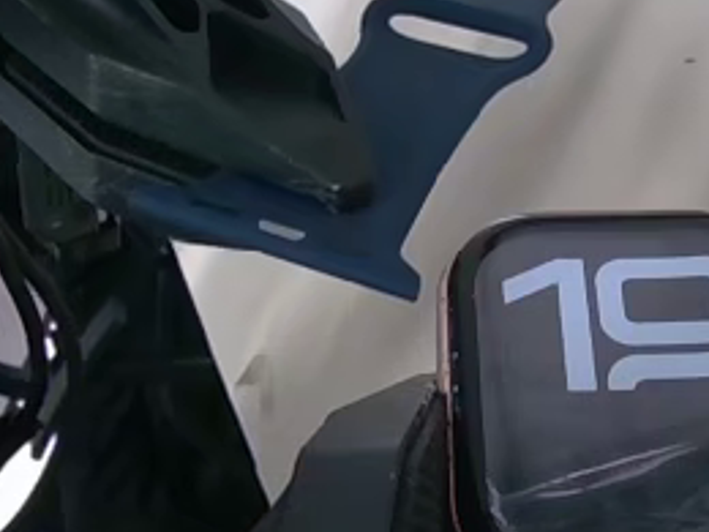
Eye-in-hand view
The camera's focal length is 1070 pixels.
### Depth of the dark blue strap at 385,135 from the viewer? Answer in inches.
4.8 in

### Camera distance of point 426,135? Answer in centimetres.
12.3 cm

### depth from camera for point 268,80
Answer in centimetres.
11.6 cm

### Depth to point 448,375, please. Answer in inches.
3.9 in

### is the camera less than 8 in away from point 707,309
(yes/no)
yes

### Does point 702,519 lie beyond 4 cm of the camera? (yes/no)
yes

